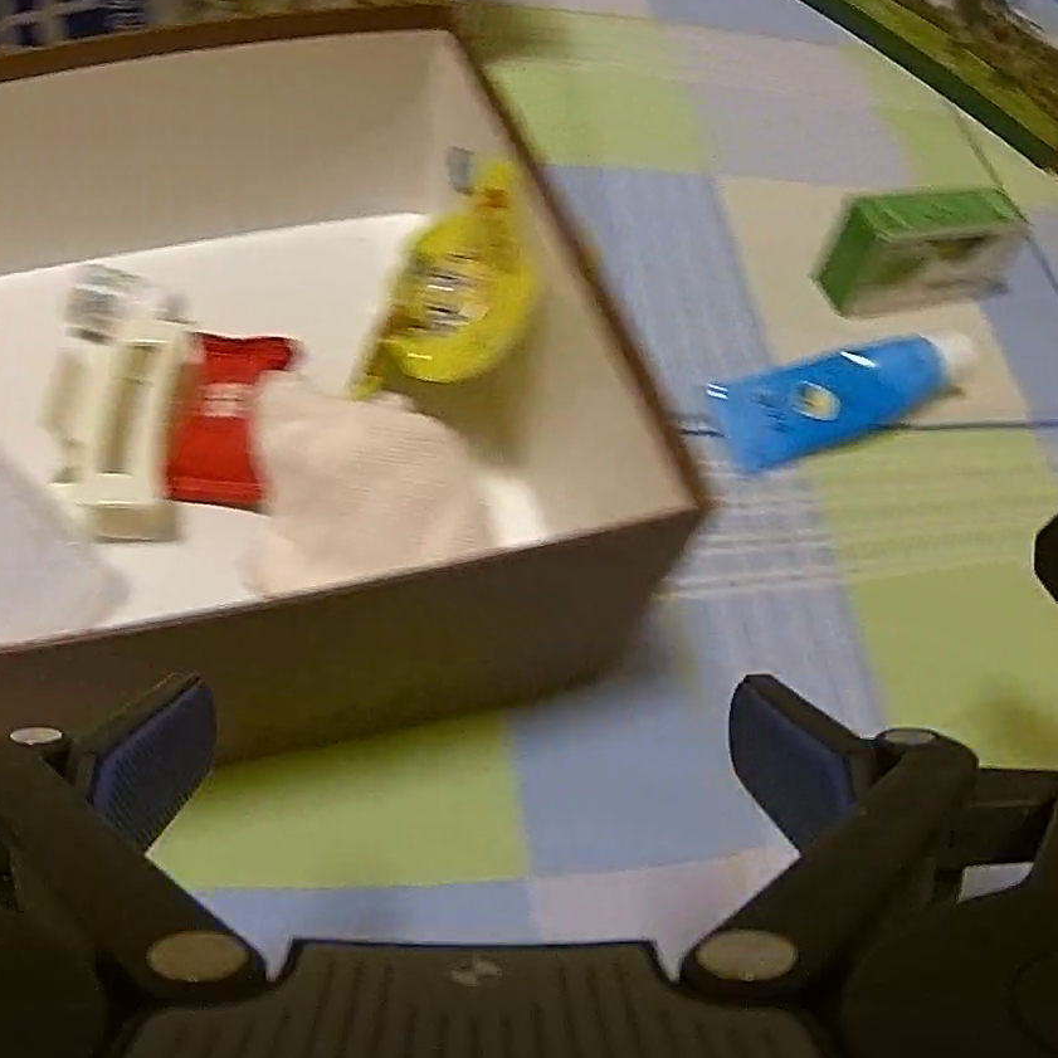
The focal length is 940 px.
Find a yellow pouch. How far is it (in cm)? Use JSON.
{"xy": [459, 292], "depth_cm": 33.3}
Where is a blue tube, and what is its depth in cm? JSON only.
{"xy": [838, 391], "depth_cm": 39.8}
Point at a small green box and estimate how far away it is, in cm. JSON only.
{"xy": [924, 245], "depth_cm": 41.0}
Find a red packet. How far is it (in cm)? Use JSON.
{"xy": [222, 417], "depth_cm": 33.5}
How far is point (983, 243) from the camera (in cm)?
42.5
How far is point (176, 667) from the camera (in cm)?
20.7
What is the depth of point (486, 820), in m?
0.286
